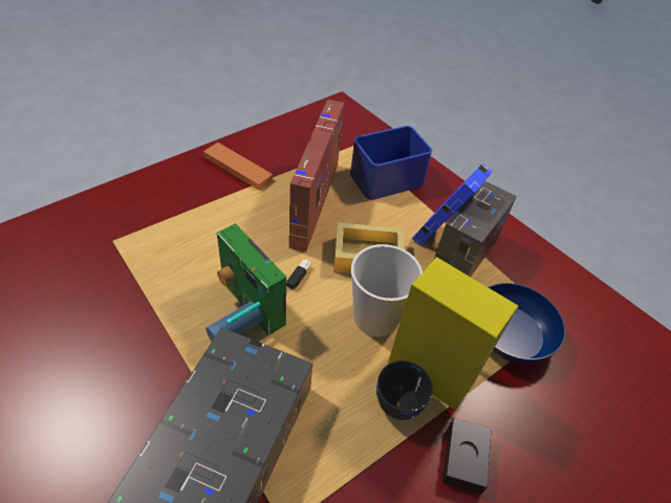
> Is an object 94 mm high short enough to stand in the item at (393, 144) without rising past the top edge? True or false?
False
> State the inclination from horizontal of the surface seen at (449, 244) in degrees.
90
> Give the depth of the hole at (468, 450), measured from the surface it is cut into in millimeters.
4
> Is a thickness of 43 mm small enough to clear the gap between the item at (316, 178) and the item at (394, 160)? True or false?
False
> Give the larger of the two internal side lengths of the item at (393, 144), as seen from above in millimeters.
101
